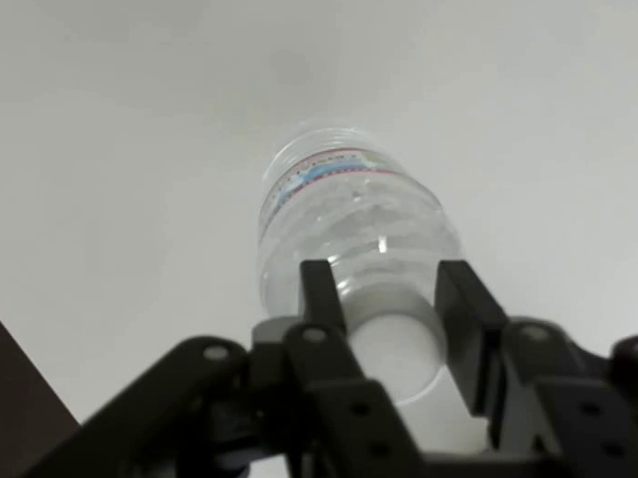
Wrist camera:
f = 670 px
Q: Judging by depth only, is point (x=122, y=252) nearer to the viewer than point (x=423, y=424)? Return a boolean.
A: True
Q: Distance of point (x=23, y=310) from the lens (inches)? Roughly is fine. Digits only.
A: 17
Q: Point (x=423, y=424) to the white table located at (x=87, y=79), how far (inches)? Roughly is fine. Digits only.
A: 13
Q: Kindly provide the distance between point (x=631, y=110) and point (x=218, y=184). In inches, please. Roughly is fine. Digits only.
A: 9
